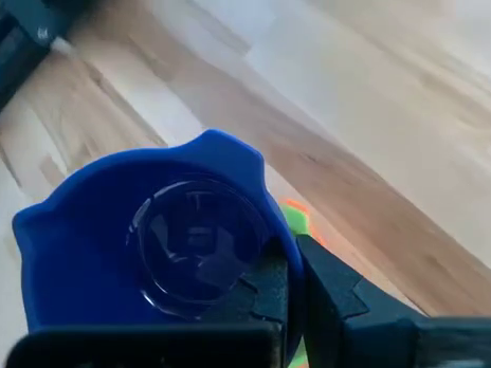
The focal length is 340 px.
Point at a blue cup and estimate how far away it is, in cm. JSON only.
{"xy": [143, 238], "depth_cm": 12.7}
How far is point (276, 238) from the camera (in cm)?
9.6
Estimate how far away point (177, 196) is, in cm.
12.5
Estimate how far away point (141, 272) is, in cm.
12.7
